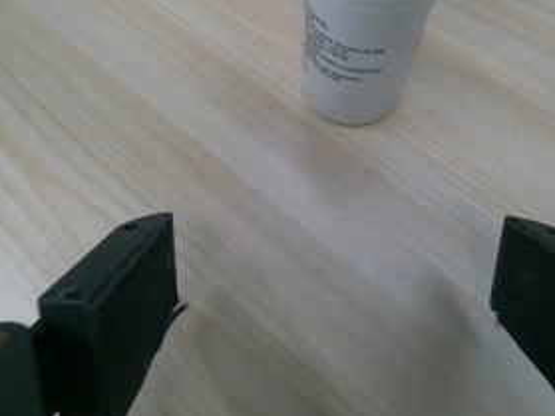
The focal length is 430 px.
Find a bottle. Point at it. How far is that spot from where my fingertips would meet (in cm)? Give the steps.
Where the fingertips would meet: pixel (326, 230), depth ≈ 11.2 cm
Bottle: pixel (370, 0), depth ≈ 9.3 cm
Ahead = object depth - fingertip depth = 9.3 - 11.2 = -1.9 cm
Right of the fingertips ≈ 0.8 cm
Down from the fingertips ≈ -5.0 cm
Distance = √(ahead² + right² + down²) = √((-1.9)² + 0.8² + (-5.0)²) = 5.4 cm
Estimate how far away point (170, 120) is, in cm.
13.4
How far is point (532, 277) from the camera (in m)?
0.081
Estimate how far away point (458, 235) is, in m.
0.121
